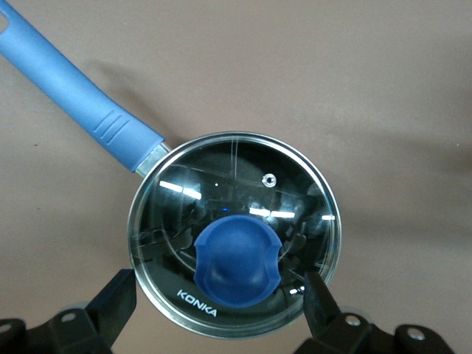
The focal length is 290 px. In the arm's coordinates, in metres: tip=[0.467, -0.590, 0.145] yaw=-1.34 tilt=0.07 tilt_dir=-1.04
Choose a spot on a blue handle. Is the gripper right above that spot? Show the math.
Blue handle: pixel (127, 138)
Spot straight below the gripper: (220, 274)
Error right in the image: about -0.068 m
Error up in the image: about 0.092 m
Image right, in the arm's axes = (cos(yaw), sin(yaw)) = (cos(-1.34), sin(-1.34)) = (0.229, -0.973)
Image up, in the arm's axes = (-sin(yaw), cos(yaw)) = (0.973, 0.229)
Move = error right * image right + error up * image up = -0.068 * (0.229, -0.973) + 0.092 * (0.973, 0.229) = (0.074, 0.087) m
Target = tip + move = (0.467, -0.590) + (0.074, 0.087) = (0.541, -0.503) m
Length of the move = sqrt(0.074^2 + 0.087^2) = 0.114 m
Lined up (within 0.02 m)? 0.114 >= 0.02, so no
